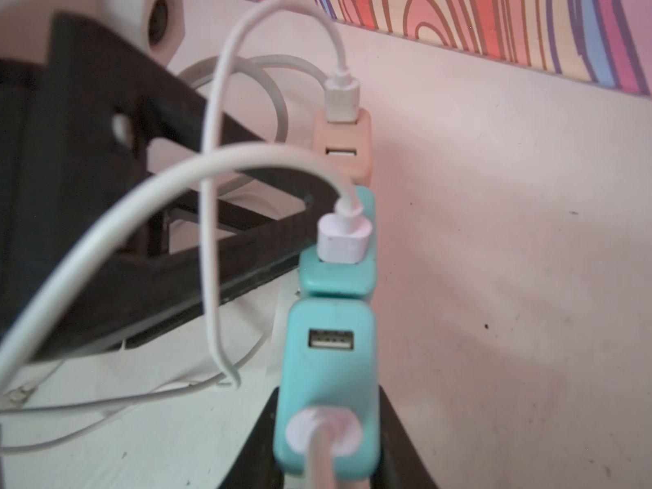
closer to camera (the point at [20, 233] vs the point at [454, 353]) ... The point at [20, 233].
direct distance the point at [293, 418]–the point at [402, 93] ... 9.7 in.
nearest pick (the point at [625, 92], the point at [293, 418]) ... The point at [293, 418].
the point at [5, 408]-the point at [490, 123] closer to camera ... The point at [5, 408].
